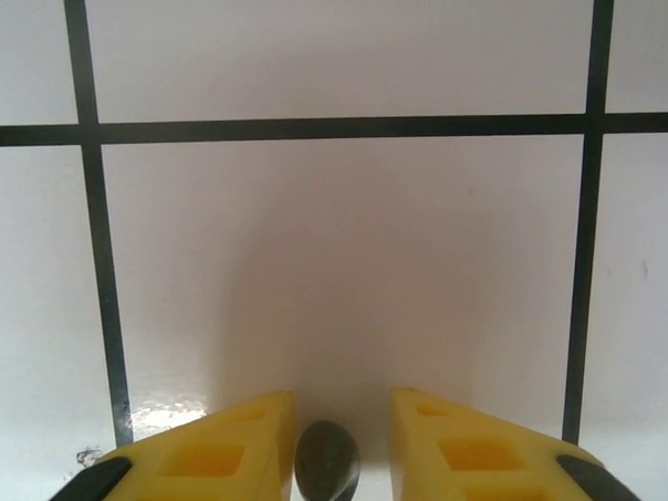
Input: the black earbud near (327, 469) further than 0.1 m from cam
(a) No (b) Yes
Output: a
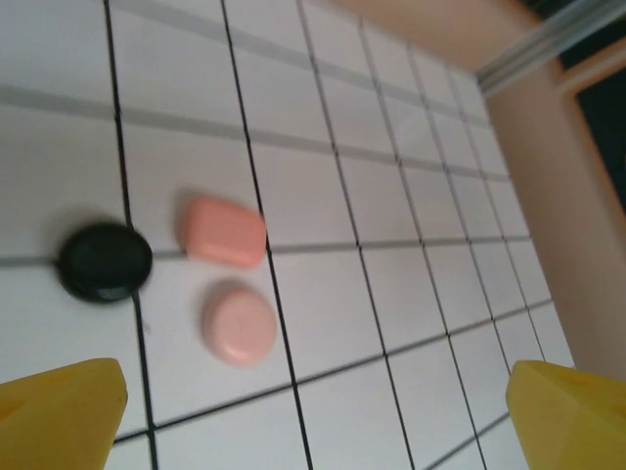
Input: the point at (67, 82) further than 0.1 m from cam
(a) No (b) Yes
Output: b
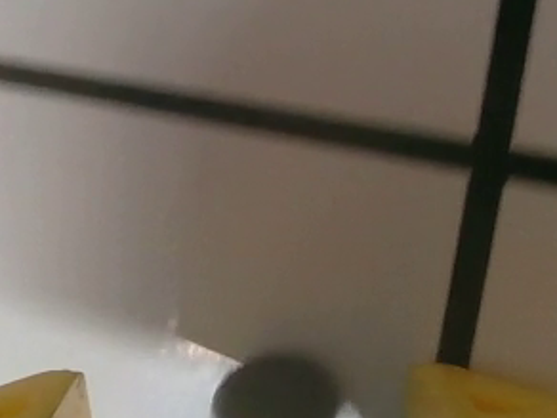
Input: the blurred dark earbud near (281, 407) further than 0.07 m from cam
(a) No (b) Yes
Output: b
